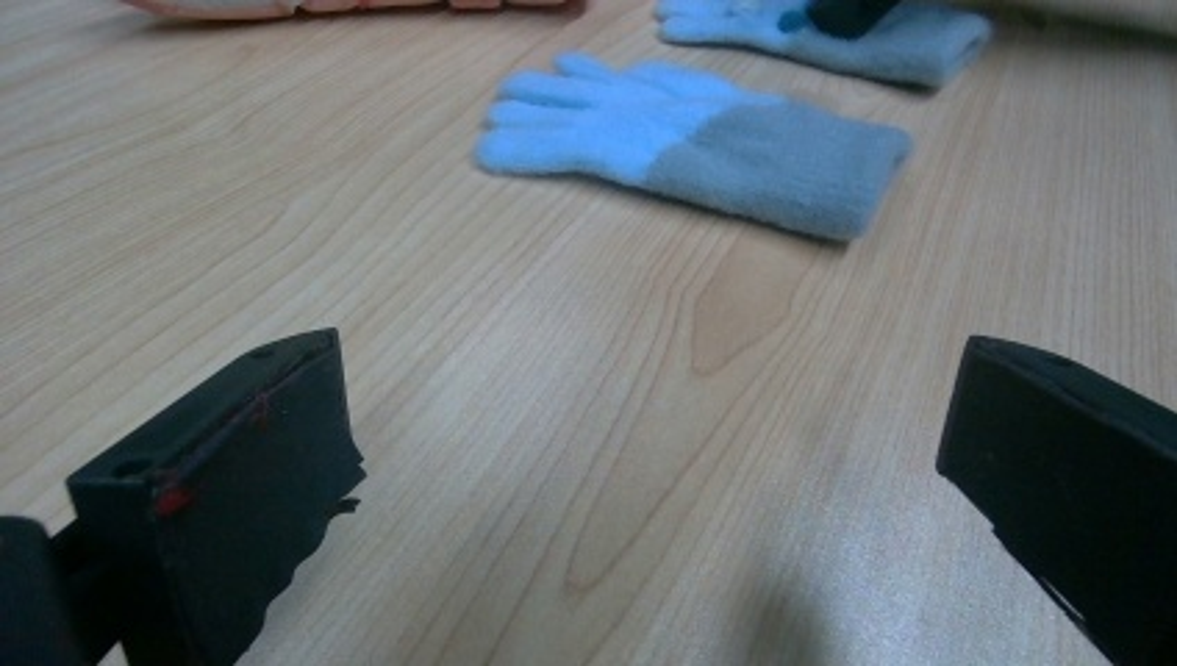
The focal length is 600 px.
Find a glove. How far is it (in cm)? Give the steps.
Position in the image: (656, 129)
Opposite edges: (498, 101), (889, 180)
Size in pixels = sqrt((889 - 498)**2 + (180 - 101)**2) = 399 px
Actual size ~ 13.2 cm
Distance = focal length * actual size / size in pixels = 600 * 13.2 / 399 = 19.8 cm
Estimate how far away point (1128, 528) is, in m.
0.063
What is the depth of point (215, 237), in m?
0.171
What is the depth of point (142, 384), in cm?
13.7
